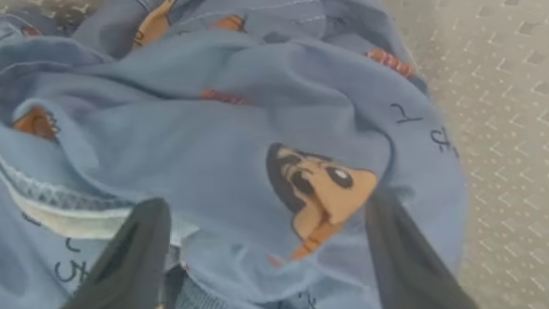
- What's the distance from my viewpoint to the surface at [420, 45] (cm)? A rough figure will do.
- 19cm
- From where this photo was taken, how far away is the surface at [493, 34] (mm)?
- 165mm
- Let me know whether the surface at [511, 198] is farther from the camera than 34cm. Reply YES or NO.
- NO
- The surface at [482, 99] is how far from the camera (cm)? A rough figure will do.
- 18cm
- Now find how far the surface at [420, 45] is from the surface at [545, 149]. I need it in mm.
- 59mm
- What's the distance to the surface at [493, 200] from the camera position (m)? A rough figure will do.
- 0.19m
